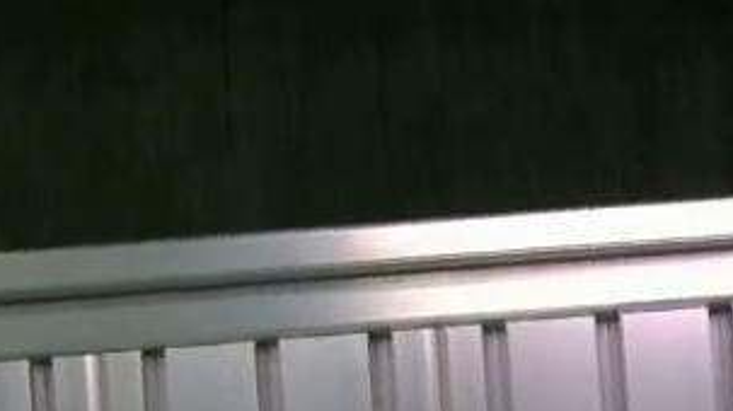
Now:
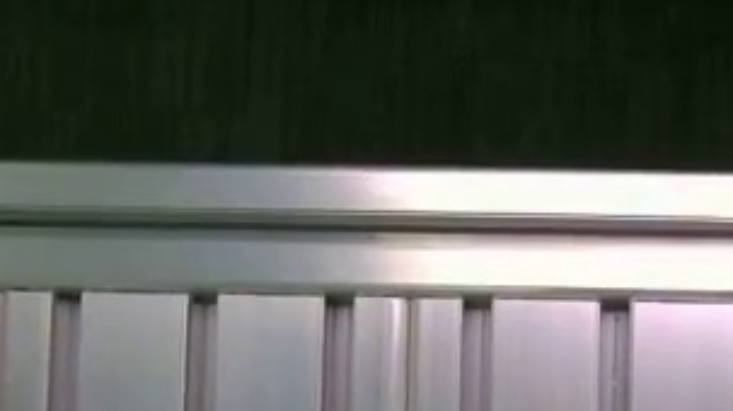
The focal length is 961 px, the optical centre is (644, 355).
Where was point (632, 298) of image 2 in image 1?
[620, 311]
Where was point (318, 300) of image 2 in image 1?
[362, 337]
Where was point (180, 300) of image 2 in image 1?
[247, 347]
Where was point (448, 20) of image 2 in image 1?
[417, 55]
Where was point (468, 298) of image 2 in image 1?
[485, 323]
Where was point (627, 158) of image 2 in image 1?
[599, 170]
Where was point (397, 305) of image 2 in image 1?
[428, 335]
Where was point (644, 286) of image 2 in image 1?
[629, 300]
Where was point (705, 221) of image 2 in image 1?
[674, 241]
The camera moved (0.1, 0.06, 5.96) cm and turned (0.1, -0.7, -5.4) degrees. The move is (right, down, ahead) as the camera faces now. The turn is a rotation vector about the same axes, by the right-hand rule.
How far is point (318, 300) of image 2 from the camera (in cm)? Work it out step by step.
Match in image 1: (362, 337)
Lens distortion: small
With the camera's turn undone = (362, 337) rotated by (-0.1, 0.7, 5.4) degrees = (378, 313)
Shift in x = 378 − 318 = 60 px
Pixels from centre = 378 − 644 = -266 px
Depth = (focal length × move right − pixels from centre × move ahead) / shift = (961 × 0.1 − (-266) × 5.96) / 60 = (96.1 − (-1585.36)) / 60 = 1681.46 / 60 = 28.0 cm
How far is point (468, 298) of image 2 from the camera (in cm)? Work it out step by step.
Match in image 1: (485, 323)
Lens distortion: small
With the camera's turn undone = (485, 323) rotated by (-0.1, 0.7, 5.4) degrees = (501, 310)
Shift in x = 501 − 468 = 33 px
Pixels from centre = 501 − 644 = -143 px
Depth = (focal length × move right − pixels from centre × move ahead) / shift = (961 × 0.1 − (-143) × 5.96) / 33 = (96.1 − (-852.28)) / 33 = 948.38 / 33 = 28.7 cm
